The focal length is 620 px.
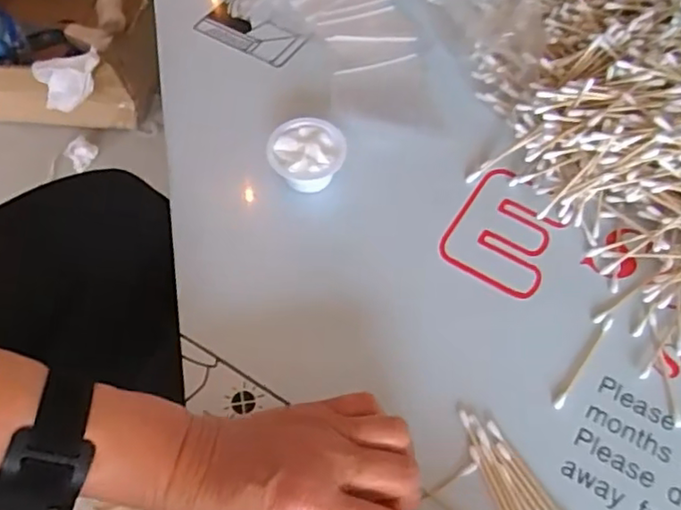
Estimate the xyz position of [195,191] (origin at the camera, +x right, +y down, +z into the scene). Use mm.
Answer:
(-109, -48, 465)

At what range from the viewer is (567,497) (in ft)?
1.106

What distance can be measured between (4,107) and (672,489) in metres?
1.113

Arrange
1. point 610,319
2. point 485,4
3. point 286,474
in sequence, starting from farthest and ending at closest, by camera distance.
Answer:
point 485,4
point 610,319
point 286,474

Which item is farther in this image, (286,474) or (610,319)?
(610,319)

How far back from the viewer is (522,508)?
0.332 metres

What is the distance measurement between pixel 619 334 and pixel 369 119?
23.2cm

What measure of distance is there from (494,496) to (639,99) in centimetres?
26.3

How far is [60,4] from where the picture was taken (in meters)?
1.179

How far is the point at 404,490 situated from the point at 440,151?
0.247 m

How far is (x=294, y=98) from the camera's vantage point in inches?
19.38

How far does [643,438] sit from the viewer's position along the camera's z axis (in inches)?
13.88

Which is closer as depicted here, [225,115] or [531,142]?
[531,142]

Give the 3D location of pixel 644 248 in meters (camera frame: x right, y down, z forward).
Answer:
(0.197, -0.004, 0.401)

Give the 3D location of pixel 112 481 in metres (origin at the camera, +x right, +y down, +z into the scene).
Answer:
(-0.106, 0.106, 0.289)

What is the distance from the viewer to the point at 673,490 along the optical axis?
0.338 metres

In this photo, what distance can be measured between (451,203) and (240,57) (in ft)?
0.728

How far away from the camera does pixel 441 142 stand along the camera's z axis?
45.5cm

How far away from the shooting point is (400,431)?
310 millimetres

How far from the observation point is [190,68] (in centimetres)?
52.1

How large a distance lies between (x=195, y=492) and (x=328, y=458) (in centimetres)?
6.4

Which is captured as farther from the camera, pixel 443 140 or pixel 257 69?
pixel 257 69

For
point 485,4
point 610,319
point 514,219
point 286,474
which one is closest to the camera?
point 286,474
